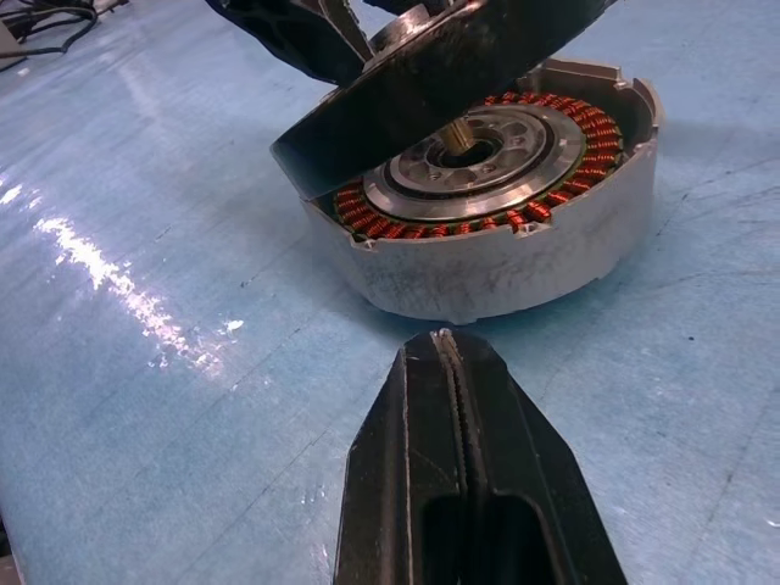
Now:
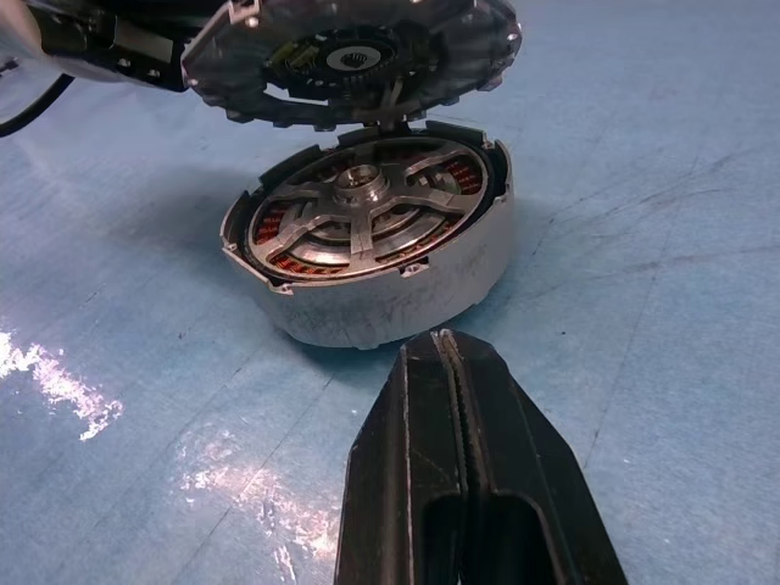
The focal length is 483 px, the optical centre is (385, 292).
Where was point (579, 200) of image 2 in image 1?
[726, 173]
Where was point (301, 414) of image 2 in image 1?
[359, 391]
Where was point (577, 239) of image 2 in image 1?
[719, 222]
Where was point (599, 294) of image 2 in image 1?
[745, 295]
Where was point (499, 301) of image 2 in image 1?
[608, 289]
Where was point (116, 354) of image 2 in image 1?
[178, 296]
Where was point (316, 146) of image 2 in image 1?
moved
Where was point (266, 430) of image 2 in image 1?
[318, 403]
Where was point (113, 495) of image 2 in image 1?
[157, 446]
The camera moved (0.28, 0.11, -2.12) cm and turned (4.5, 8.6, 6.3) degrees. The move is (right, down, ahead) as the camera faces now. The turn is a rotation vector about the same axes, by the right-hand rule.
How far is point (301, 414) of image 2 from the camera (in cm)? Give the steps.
Match in image 1: (359, 391)
Lens distortion: small
Corrected for the turn = (359, 391) rotated by (-4.5, -8.6, -6.3) degrees = (298, 440)
Parallax in y = 440 - 414 = 26 px
Pixels from centre = 440 - 292 = 148 px
Depth = (focal length * move down - pixels from centre * move ahead) / parallax = (483 * 0.11 - 148 * (-2.12)) / 26 = (53.13 - (-313.76)) / 26 = 366.89 / 26 = 14.1 cm
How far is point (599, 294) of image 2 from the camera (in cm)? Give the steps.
Match in image 1: (745, 295)
Lens distortion: small
Corrected for the turn = (745, 295) rotated by (-4.5, -8.6, -6.3) degrees = (643, 299)
Parallax in x = 643 - 599 = 44 px
Pixels from centre = 643 - 385 = 258 px
Depth = (focal length * move right - pixels from centre * move ahead) / parallax = (483 * 0.28 - 258 * (-2.12)) / 44 = (135.24 - (-546.96)) / 44 = 682.2 / 44 = 15.5 cm
